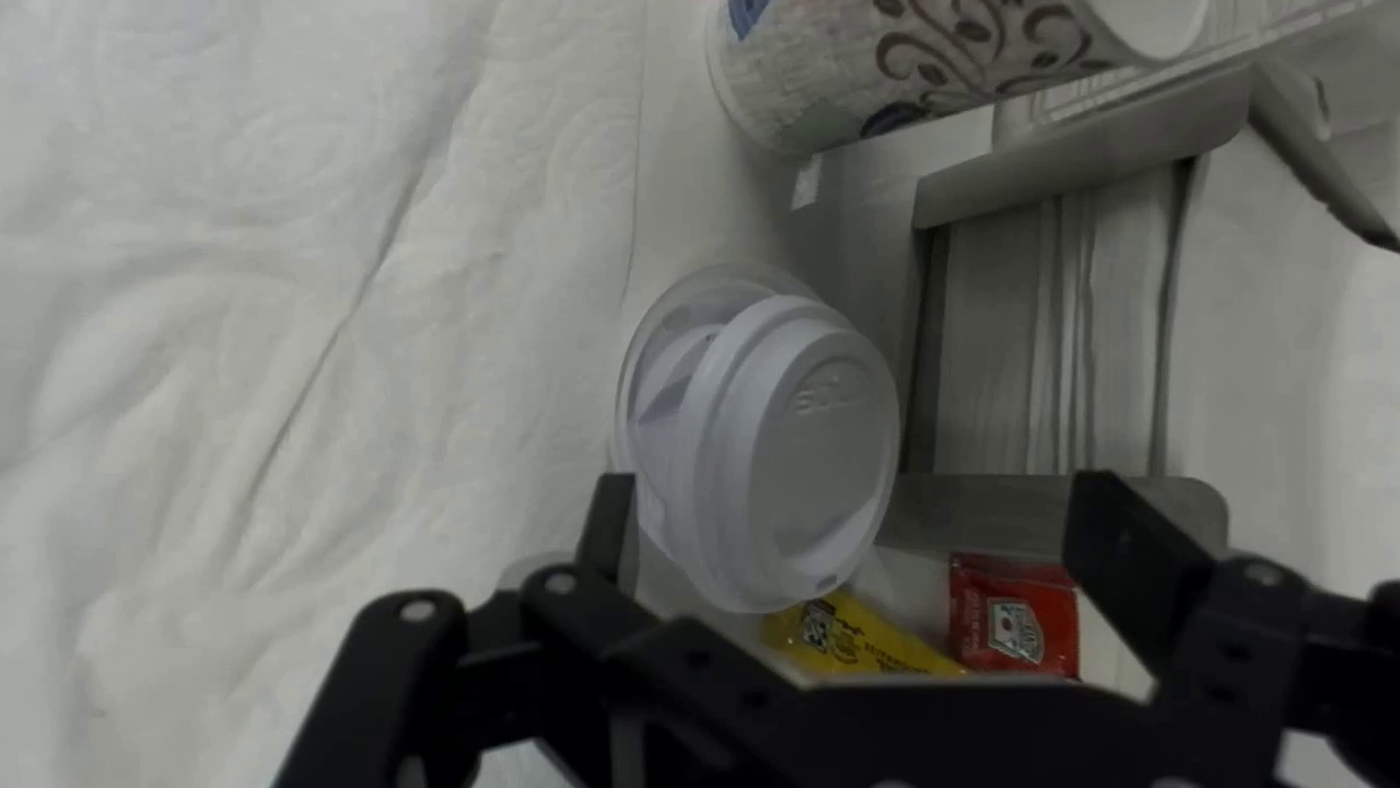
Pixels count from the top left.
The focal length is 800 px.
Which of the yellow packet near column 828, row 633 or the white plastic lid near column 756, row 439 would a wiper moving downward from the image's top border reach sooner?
the white plastic lid
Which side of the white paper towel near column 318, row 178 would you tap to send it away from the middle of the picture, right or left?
right
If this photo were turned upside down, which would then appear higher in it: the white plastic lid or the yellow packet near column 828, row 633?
the yellow packet
